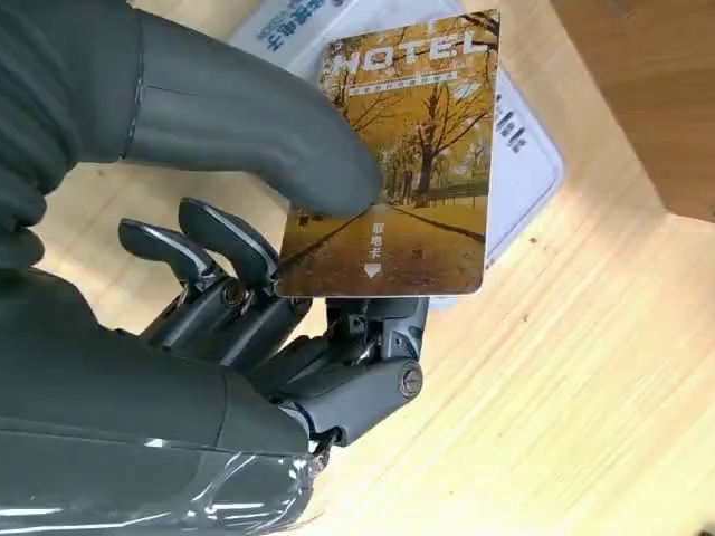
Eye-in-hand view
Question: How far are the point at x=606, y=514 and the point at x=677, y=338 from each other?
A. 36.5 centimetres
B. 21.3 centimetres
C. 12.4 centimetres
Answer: C

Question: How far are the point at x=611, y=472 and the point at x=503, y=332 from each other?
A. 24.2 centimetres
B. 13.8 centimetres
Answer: B

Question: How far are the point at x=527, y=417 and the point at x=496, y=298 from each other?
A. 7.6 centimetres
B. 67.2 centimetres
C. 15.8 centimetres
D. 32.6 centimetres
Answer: A

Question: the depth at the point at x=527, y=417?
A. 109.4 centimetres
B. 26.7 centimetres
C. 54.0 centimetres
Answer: B

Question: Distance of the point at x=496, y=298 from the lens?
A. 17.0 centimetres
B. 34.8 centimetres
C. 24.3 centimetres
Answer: C

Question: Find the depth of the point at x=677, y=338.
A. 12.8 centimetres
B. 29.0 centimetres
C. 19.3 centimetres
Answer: B

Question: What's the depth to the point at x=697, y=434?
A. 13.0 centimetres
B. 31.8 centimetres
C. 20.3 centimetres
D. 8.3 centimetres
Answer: B

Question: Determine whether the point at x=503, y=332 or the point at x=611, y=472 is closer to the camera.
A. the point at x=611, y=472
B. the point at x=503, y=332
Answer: B

